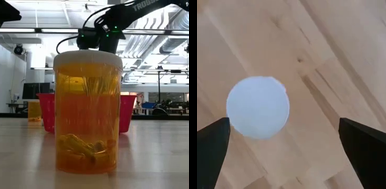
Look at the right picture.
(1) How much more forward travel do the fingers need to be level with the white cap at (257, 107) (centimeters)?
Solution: 1.3
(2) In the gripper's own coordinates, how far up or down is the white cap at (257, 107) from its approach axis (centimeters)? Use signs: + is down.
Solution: -0.6
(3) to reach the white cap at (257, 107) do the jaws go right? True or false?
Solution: false
